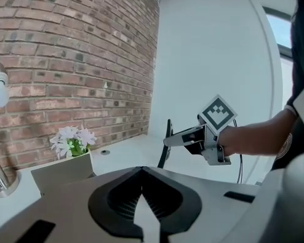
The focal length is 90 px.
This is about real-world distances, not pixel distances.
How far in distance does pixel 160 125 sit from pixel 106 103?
0.587 m

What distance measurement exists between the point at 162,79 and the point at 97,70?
62.7 cm

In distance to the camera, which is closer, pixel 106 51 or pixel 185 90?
pixel 106 51

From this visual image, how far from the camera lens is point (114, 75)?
529 mm

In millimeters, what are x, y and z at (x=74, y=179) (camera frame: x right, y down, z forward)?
(-202, 159, 173)

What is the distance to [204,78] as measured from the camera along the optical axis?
2.421 feet

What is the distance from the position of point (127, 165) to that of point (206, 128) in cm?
40.2

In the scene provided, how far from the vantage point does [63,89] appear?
302 mm

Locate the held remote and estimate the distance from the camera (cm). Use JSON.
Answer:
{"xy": [164, 145], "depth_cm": 26.9}

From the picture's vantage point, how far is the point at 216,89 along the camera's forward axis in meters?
0.713

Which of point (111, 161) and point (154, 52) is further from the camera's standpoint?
point (154, 52)

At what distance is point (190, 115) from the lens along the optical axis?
830mm

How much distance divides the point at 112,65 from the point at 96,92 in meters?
0.210

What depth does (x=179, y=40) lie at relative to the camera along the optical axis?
0.754 meters

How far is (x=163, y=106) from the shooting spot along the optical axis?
0.919 m

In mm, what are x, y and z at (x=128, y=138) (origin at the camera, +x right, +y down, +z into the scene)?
(-201, 148, 766)

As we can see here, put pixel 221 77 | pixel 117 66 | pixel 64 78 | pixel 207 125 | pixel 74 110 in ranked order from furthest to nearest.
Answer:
pixel 221 77
pixel 117 66
pixel 74 110
pixel 64 78
pixel 207 125

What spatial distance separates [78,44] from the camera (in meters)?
0.295
